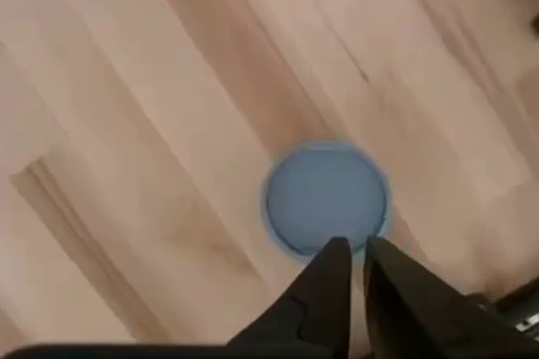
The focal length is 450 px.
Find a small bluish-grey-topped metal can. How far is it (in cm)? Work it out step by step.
Position in the image: (327, 197)
Endpoints: (263, 206), (386, 188)
Apparent size = sqrt((386 - 263)^2 + (206 - 188)^2) = 124 px
True size ≈ 7.3 cm
Distance from the camera = focal length * true size / apparent size = 450 * 7.3 / 124 = 26.5 cm
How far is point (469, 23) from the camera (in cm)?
24.7
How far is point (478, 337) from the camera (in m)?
0.06
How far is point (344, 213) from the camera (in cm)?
26.4
